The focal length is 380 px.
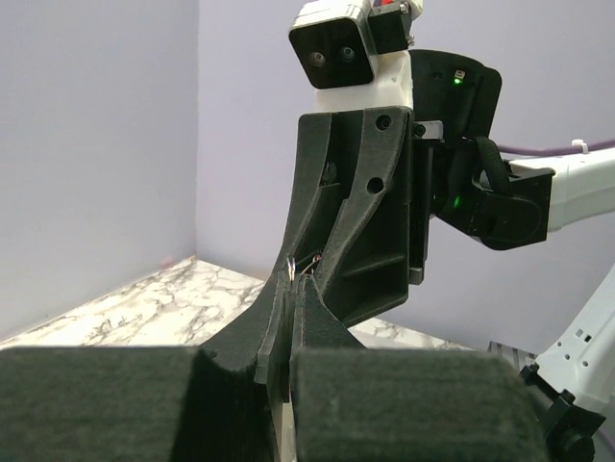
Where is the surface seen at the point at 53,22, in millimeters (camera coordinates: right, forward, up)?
(-388, 561, 320)

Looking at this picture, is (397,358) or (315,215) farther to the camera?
(315,215)

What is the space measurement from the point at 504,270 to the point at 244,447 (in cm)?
76.7

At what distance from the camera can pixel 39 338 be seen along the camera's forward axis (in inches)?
24.42

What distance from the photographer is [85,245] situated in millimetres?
710

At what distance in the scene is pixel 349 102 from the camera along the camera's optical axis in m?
0.212

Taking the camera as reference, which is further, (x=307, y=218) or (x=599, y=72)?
(x=599, y=72)

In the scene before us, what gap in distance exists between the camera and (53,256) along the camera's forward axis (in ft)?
2.157

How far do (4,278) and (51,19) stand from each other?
15.95 inches

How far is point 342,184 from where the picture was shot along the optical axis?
202 mm

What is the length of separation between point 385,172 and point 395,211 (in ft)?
0.076

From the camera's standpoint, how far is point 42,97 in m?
0.577

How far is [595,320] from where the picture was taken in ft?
1.313

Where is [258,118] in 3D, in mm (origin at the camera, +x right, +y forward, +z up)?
(-118, 843, 261)

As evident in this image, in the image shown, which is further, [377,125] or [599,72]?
[599,72]

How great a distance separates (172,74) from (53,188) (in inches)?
13.33

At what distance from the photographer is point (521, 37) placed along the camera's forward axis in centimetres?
61.5
